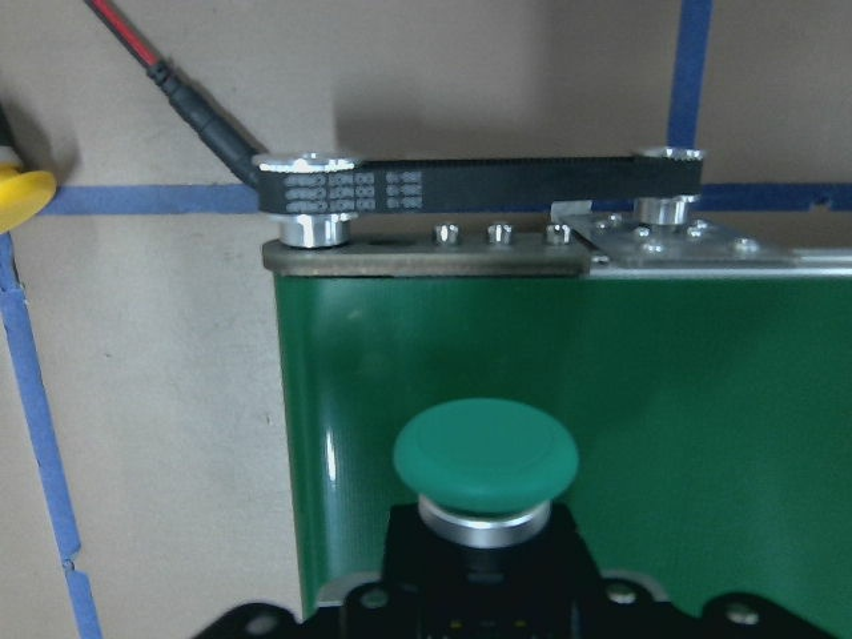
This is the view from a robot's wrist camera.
Consider two statements: the black connector near (214, 129) is to the right of the green-capped button near (481, 455), and the black connector near (214, 129) is to the left of the green-capped button near (481, 455). Which statement holds, the first claim or the second claim?
A. the first claim
B. the second claim
B
In this photo, which way should my eyes move to go from the green-capped button near (481, 455) to the black connector near (214, 129), left or right?
A. left
B. right
A
Taking the top-left corner as the origin, which would have the minimum y pixel coordinate, the black connector near (214, 129) or the green-capped button near (481, 455)?
A. the green-capped button
B. the black connector
B
